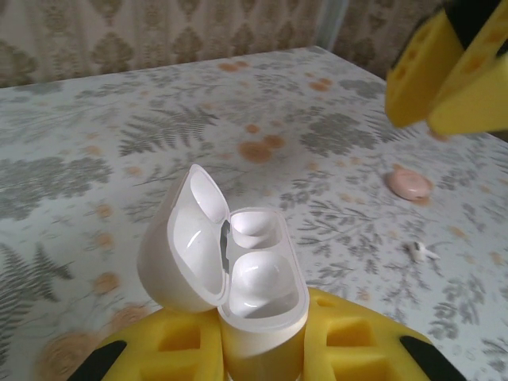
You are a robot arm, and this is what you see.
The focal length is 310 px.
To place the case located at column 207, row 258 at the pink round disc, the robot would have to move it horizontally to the right in the image.
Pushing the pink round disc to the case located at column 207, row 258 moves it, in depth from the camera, closer
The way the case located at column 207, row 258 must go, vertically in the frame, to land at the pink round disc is up.
